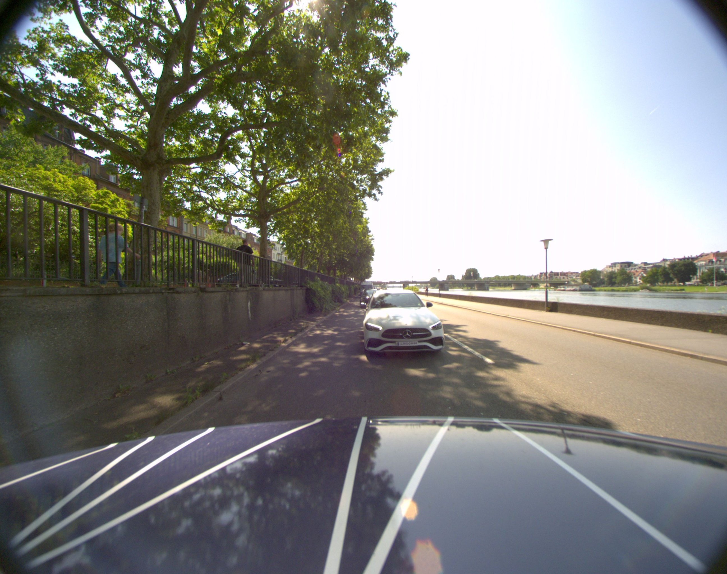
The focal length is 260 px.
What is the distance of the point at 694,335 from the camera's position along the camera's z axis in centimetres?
769

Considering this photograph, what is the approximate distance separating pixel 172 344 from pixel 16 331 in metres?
2.01

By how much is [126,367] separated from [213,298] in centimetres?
221

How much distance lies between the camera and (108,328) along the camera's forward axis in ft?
10.9

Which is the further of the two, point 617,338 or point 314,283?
point 314,283

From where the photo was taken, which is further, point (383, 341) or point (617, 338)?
point (617, 338)

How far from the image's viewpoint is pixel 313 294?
14.0m

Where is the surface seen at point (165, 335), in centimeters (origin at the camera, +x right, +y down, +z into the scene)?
(-333, 77, 427)

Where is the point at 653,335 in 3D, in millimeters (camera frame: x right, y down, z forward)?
(8953, 1407, 7915)

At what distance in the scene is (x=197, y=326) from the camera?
16.5 feet

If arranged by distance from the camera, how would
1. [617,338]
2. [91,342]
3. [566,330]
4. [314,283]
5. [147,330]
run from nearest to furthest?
[91,342] → [147,330] → [617,338] → [566,330] → [314,283]

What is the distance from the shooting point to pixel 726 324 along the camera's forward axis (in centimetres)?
703

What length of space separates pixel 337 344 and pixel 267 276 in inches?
144

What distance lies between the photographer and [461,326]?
10.5m

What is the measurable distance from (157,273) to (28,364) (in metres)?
2.08

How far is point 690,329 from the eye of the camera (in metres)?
7.81

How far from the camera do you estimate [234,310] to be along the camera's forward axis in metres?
6.44

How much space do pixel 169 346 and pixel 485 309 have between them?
1741cm

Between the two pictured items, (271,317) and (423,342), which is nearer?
(423,342)

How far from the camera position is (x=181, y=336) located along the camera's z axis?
463cm

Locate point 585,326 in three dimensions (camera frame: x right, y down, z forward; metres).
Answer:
(8.30, 1.40, 9.59)

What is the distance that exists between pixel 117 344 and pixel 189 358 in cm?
145

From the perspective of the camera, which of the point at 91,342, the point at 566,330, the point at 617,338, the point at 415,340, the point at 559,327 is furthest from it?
the point at 559,327
